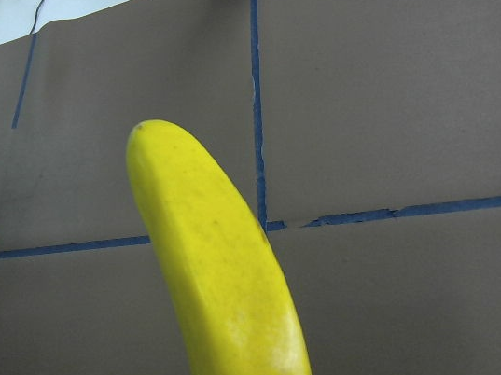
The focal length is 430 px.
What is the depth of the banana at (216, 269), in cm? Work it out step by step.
Real span ≈ 3.6 cm
Opposite edges: (168, 285), (272, 252)
Span in pixels = √((272 - 168)² + (285 - 252)²) = 109 px
Depth = focal length × real span / span in pixels = 430 × 3.6 / 109 = 14.2 cm
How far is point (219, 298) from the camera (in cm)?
12.7
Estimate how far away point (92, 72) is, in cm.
65.7
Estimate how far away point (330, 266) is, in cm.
41.4
